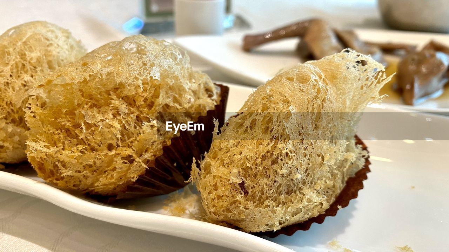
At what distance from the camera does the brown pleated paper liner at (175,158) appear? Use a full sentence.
Relative to the camera, the brown pleated paper liner at (175,158) sits at a depth of 6.7 in.
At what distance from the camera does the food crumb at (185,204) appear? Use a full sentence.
Relative to the camera, the food crumb at (185,204) sits at a depth of 6.9 in.
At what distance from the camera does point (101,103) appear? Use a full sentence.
Relative to the camera, point (101,103) sits at a depth of 6.4 in.
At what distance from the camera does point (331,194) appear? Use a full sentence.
Relative to the camera, point (331,194) sits at a depth of 6.6 in.
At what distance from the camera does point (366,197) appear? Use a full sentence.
Relative to the camera, point (366,197) sits at a depth of 7.2 in.
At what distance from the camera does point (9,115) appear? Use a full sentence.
Relative to the camera, point (9,115) sits at a depth of 6.9 in.
